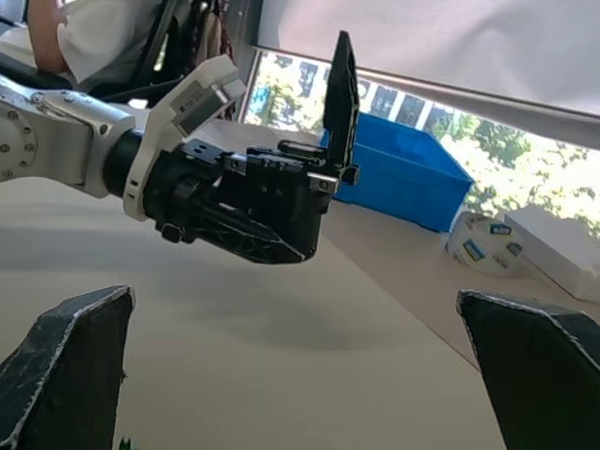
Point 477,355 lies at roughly 10.0 cm from the camera.
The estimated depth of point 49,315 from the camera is 7.5 cm.
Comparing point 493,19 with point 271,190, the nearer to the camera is point 271,190.
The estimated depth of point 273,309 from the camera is 34.4 cm.
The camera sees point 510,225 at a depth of 58.5 cm.
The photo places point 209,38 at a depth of 128.7 cm.
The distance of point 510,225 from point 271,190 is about 37.6 cm.
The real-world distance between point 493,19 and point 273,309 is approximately 80.8 cm.
